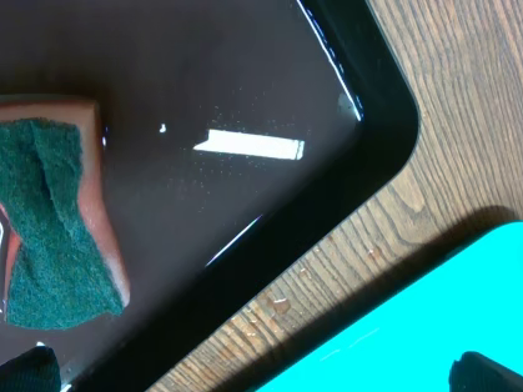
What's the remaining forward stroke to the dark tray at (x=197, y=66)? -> ~4.7 in
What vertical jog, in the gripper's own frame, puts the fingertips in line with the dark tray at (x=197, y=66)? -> 2.2 in up
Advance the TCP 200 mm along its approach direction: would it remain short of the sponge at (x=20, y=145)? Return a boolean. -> false
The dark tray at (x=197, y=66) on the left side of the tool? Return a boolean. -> true
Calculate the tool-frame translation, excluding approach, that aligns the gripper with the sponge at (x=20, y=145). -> 3.2 in left / 1.4 in up
